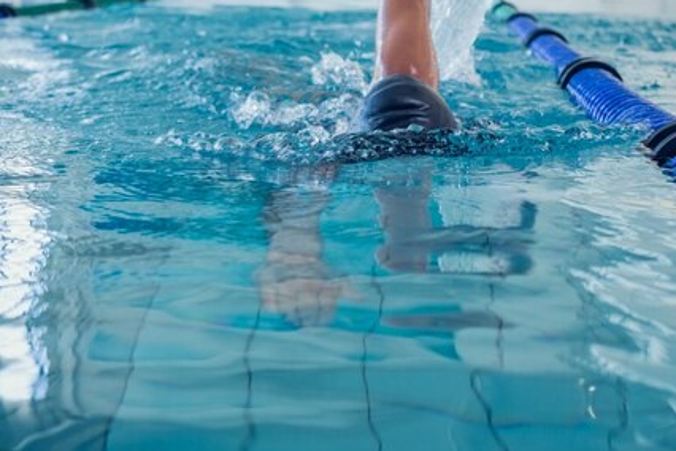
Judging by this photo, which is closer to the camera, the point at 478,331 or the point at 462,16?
the point at 478,331

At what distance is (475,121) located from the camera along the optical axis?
3.09 meters

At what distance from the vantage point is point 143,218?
2171 millimetres

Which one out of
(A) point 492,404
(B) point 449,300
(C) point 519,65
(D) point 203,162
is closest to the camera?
(A) point 492,404

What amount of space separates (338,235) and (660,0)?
30.6 ft

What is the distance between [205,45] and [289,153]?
3231 millimetres

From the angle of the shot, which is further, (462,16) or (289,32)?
(289,32)

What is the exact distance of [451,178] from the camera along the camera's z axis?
2476 mm

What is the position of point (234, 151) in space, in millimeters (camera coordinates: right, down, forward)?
(-268, -191, 2751)

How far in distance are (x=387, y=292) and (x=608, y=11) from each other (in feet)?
24.8

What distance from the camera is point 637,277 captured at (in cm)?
177

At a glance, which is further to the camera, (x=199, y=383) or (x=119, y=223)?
(x=119, y=223)

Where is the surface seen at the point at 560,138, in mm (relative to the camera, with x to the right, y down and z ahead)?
(610, -237, 2869)

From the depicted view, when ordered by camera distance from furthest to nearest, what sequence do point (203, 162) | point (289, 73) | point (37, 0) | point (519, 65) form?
point (37, 0), point (519, 65), point (289, 73), point (203, 162)

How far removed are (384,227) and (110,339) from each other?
2.36ft

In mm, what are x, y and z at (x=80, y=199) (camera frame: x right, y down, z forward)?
(-553, -57, 2310)

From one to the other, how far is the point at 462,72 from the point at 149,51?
1.67 metres

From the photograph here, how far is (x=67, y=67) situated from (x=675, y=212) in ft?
10.5

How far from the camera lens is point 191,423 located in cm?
128

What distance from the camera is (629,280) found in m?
1.76

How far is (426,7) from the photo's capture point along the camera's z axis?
3162 millimetres

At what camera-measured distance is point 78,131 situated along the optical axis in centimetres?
312

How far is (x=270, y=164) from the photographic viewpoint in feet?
8.60
